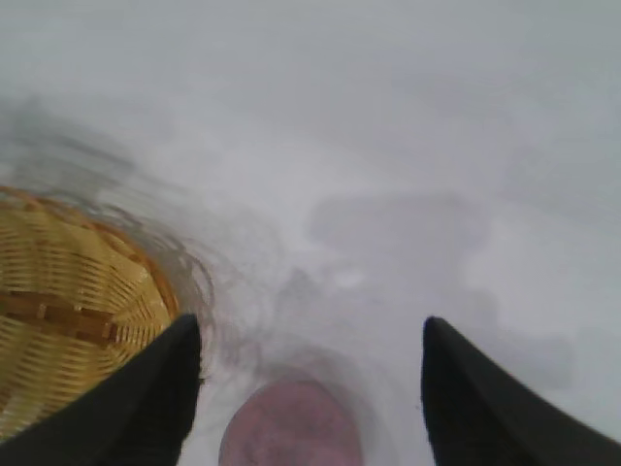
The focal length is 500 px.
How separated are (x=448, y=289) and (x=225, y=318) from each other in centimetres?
10.9

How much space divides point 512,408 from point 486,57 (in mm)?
196

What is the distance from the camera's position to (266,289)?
0.245 meters

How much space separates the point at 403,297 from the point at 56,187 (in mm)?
191

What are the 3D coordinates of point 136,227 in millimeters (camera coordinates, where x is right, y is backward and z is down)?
(-92, -260, 3)

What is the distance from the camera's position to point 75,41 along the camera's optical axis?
276 millimetres

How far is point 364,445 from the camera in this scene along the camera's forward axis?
23.1cm

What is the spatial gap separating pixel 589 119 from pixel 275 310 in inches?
6.69

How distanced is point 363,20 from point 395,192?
3.47 inches

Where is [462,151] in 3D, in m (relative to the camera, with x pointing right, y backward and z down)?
(0.070, -0.235, -0.033)

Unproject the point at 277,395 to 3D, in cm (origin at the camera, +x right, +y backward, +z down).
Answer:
(-1.5, -21.5, 7.5)

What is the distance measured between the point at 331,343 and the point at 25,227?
0.521 feet

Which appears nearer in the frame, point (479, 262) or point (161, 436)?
point (161, 436)

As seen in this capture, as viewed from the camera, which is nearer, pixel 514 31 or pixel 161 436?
pixel 161 436

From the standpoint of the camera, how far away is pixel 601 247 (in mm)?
221

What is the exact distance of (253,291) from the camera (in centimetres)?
24.6

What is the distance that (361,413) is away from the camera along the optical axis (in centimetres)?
23.3

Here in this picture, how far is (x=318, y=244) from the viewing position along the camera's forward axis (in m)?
0.243

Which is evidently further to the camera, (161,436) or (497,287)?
(497,287)

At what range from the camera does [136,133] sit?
0.868 feet

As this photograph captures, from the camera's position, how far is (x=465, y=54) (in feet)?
0.786
